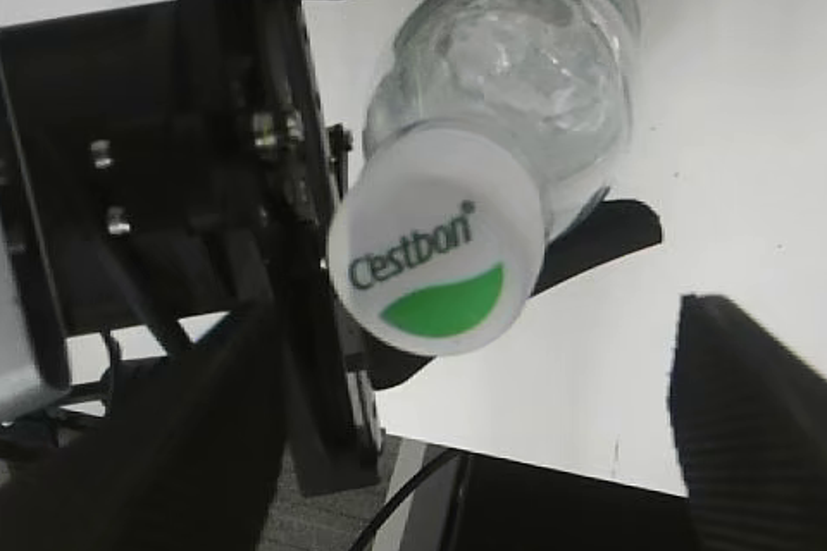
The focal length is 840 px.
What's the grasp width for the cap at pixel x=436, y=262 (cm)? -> 3 centimeters.
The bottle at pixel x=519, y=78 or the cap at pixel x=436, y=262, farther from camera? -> The bottle.
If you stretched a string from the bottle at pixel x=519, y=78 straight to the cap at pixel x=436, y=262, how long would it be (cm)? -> 6 centimeters.
